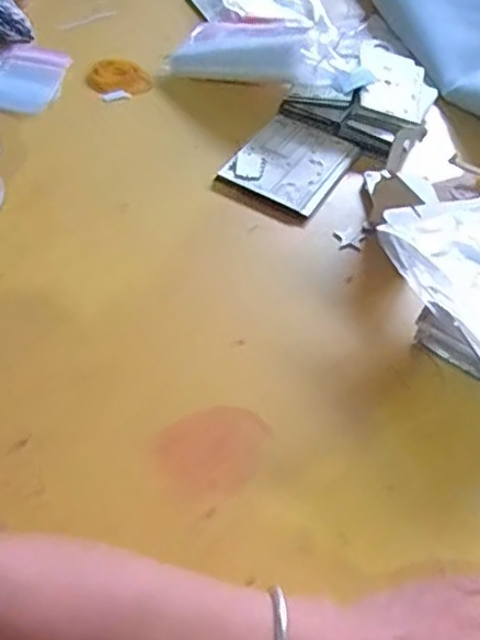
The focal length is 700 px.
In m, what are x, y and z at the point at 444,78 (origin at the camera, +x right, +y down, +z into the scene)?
(0.273, -0.323, 0.921)

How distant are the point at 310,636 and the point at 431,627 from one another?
0.08 metres

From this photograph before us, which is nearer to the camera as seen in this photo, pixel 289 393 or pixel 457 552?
pixel 457 552

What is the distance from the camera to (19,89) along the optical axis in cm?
84.6

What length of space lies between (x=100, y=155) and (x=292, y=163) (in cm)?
21.5

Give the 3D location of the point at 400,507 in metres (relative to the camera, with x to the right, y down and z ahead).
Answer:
(0.115, 0.134, 0.530)

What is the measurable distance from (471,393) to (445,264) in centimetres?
11.1

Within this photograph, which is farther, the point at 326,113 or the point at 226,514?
the point at 326,113

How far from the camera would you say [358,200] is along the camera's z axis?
764 mm

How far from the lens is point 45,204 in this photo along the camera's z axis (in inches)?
27.27

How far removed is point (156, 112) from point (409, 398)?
46.0 centimetres

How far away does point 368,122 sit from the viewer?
81.8 cm

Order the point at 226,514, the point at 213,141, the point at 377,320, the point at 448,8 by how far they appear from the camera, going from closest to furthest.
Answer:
the point at 226,514
the point at 377,320
the point at 213,141
the point at 448,8

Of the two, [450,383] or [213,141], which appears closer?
[450,383]

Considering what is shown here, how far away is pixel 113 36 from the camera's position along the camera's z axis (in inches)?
40.93

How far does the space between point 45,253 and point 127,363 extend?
0.482 feet

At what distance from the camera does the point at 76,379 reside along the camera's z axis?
0.57 metres

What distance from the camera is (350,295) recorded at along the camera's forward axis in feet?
2.21

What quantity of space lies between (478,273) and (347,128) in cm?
30.1

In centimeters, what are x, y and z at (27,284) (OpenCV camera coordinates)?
(-19.2, -3.3, 62.6)

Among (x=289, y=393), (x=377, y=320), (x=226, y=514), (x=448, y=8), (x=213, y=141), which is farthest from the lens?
(x=448, y=8)

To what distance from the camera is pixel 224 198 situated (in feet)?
2.43

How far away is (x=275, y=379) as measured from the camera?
1.927 feet
